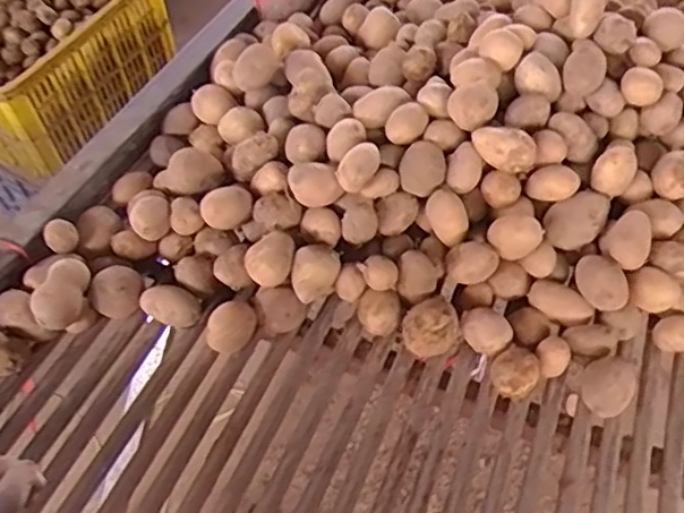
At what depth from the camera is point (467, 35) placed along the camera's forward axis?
2.732 ft

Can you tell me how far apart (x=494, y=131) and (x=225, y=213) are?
0.296 meters

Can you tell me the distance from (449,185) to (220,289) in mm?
269

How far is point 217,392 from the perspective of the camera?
0.671 metres

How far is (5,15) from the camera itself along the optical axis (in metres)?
1.526

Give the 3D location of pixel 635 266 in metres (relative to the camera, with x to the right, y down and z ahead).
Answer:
(0.304, 0.011, 0.677)

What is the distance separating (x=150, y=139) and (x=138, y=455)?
0.377 metres

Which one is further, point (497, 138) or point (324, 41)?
point (324, 41)

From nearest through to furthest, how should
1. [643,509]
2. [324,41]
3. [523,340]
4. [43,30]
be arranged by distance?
[643,509]
[523,340]
[324,41]
[43,30]

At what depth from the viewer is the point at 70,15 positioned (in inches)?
58.85

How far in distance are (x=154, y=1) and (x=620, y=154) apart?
120.5 cm

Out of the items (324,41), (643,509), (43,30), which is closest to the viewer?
(643,509)

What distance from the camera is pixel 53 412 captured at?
650 millimetres

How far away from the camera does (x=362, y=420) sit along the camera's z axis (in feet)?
2.132

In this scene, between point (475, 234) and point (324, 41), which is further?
point (324, 41)

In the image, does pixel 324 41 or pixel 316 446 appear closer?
pixel 316 446

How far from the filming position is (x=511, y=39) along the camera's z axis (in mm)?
767

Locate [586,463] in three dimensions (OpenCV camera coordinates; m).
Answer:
(0.233, 0.198, 0.629)

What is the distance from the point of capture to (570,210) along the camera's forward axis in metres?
0.707

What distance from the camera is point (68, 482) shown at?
619mm

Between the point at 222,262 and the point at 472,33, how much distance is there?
1.388 ft

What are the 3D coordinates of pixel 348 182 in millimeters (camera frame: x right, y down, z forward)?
(7, -77, 696)

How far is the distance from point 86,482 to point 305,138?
40.0cm
